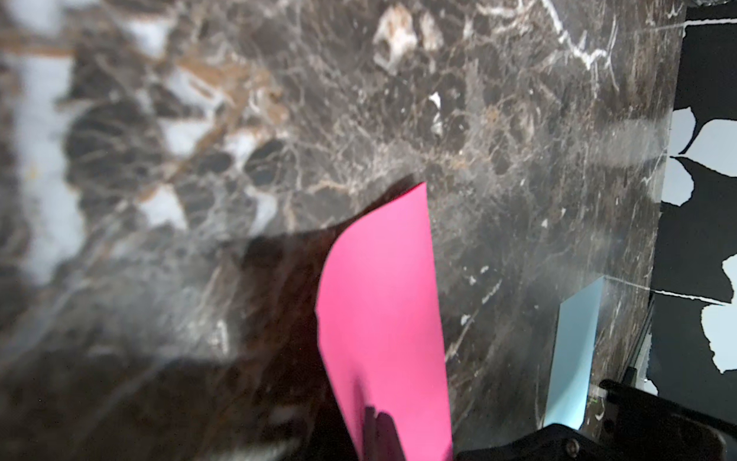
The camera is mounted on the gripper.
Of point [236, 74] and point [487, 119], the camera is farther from point [487, 119].
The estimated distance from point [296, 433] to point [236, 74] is 6.9 cm.
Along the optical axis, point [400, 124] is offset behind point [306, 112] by 2.2 cm.
